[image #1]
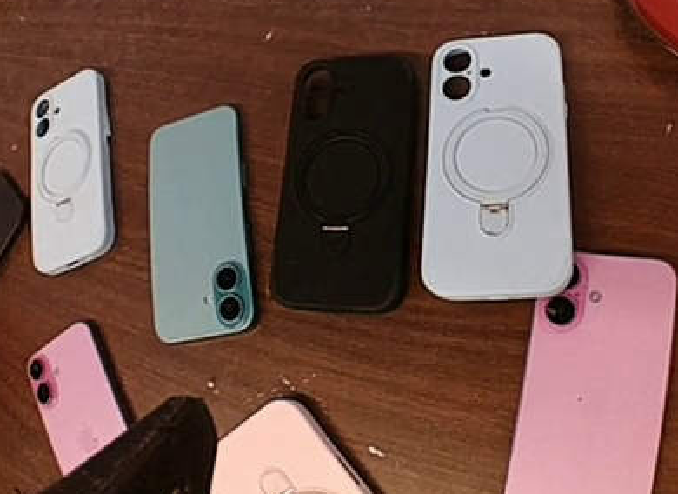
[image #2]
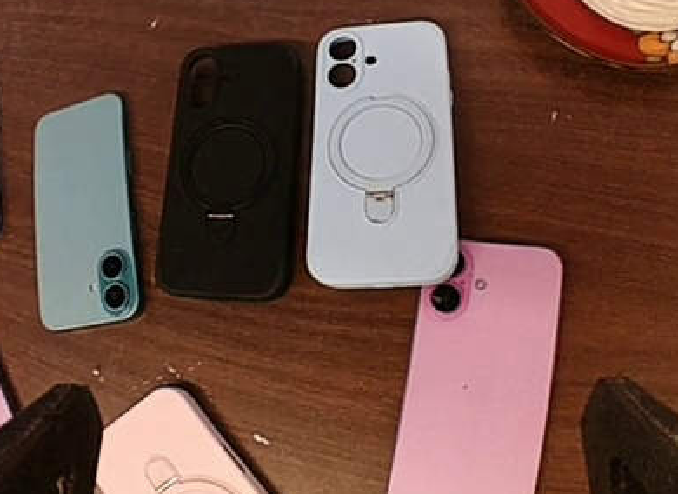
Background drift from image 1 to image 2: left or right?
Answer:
Left.
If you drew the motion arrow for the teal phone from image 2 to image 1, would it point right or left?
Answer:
Right.
